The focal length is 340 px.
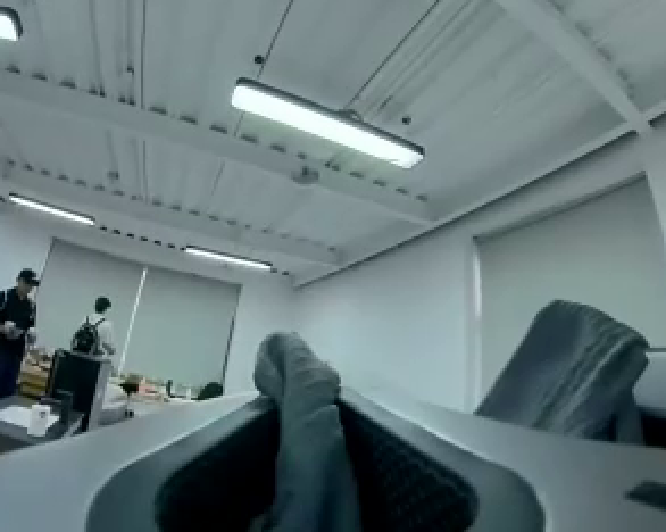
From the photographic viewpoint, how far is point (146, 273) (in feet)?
15.789

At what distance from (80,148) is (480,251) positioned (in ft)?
13.265

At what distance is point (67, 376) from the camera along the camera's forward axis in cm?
229.1

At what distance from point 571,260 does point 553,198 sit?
0.482 meters

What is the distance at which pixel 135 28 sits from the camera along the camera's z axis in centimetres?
150.2

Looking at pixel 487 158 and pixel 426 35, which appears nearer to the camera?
pixel 426 35

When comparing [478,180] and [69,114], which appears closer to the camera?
[69,114]

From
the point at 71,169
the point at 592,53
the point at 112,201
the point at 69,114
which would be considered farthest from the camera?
the point at 112,201

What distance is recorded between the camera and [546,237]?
2526 mm

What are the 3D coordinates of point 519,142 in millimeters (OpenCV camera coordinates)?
(1373, -868, 2248)

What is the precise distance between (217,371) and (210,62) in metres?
4.563

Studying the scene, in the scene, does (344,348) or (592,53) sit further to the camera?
(344,348)

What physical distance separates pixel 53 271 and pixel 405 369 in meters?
5.074

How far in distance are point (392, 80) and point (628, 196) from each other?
71.33 inches

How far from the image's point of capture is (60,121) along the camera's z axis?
236.9 cm

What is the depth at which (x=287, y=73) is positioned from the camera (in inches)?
72.86

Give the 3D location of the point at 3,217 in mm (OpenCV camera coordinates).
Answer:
(-5025, -591, 3923)

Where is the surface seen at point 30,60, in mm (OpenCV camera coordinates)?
(-2160, -1411, 1654)

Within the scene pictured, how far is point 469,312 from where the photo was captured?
2.942 metres

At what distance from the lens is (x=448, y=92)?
1.886m

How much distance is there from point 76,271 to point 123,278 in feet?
2.484

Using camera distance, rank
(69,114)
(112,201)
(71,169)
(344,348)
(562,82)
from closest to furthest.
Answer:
1. (562,82)
2. (69,114)
3. (71,169)
4. (112,201)
5. (344,348)

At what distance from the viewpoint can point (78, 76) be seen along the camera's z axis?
184.6 cm
